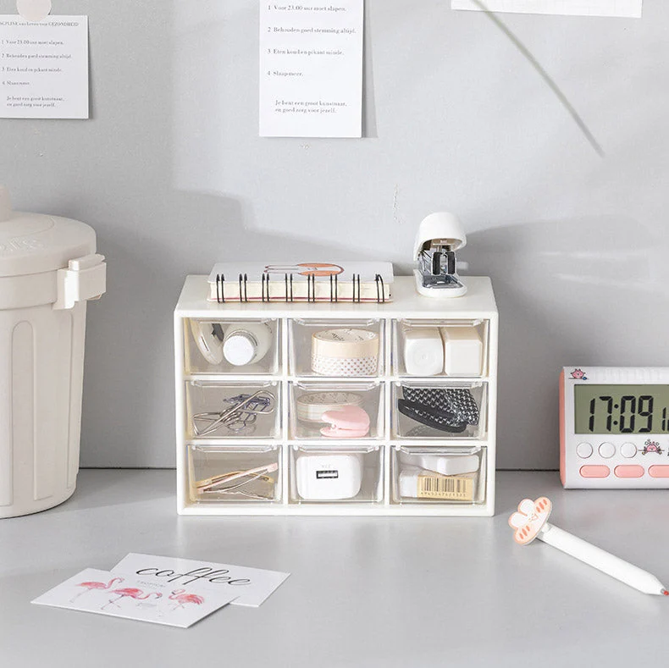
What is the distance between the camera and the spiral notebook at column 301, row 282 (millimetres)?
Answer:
929 millimeters
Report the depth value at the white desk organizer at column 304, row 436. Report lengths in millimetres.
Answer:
936 millimeters
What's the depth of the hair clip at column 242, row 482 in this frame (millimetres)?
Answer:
952 millimeters
